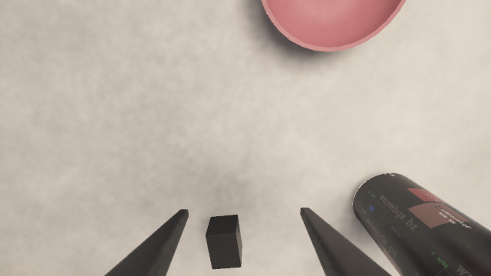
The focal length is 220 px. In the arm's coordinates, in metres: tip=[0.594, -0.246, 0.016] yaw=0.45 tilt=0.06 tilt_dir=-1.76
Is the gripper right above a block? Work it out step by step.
Block: at (224, 241)
Where the gripper would land: (247, 157)
Error right in the picture: about -0.022 m
Error up in the picture: about -0.076 m
Picture right, in the arm's axes = (cos(yaw), sin(yaw)) = (cos(0.45), sin(0.45)) = (0.900, 0.435)
Picture up, in the arm's axes = (-sin(yaw), cos(yaw)) = (-0.435, 0.900)
Move = error right * picture right + error up * picture up = -0.022 * (0.900, 0.435) + (-0.076) * (-0.435, 0.900) = (0.013, -0.078) m
Goal = tip + move = (0.594, -0.246) + (0.013, -0.078) = (0.607, -0.324) m
Length of the move = sqrt(0.013^2 + (-0.078)^2) = 0.079 m
Lined up (within 0.02 m)? 0.079 >= 0.02, so no
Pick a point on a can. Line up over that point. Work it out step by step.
Can: at (421, 229)
Where the gripper would land: (247, 157)
Error right in the picture: about 0.121 m
Error up in the picture: about -0.023 m
Picture right, in the arm's axes = (cos(yaw), sin(yaw)) = (cos(0.45), sin(0.45)) = (0.900, 0.435)
Picture up, in the arm's axes = (-sin(yaw), cos(yaw)) = (-0.435, 0.900)
Move = error right * picture right + error up * picture up = 0.121 * (0.900, 0.435) + (-0.023) * (-0.435, 0.900) = (0.119, 0.032) m
Goal = tip + move = (0.594, -0.246) + (0.119, 0.032) = (0.713, -0.214) m
Length of the move = sqrt(0.119^2 + 0.032^2) = 0.123 m
Lined up before the move (within 0.02 m)? 0.123 >= 0.02, so no
